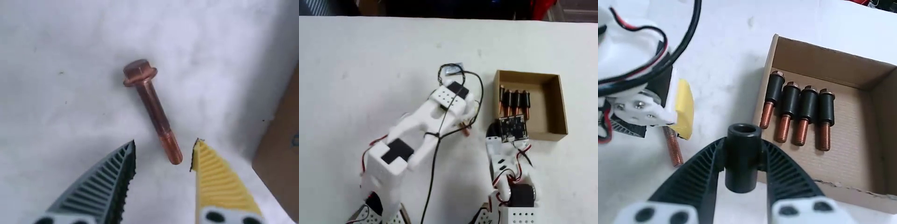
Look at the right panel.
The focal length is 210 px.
Q1. What is the longest measurement of the sleeve at (743,161)? (in m)
A1. 0.042 metres

Q2. In the real world, how wide is the sleeve at (743,161)? (in m)
A2. 0.021 metres

Q3. Compute the depth of the sleeve at (743,161) in camera coordinates. (in m)
A3. 0.120 metres

Q4. need distance the sleeve at (743,161) to the box at (822,61)
(in m)
A4. 0.179 metres

Q5. Depth to the box at (822,61), please. (in m)
A5. 0.249 metres

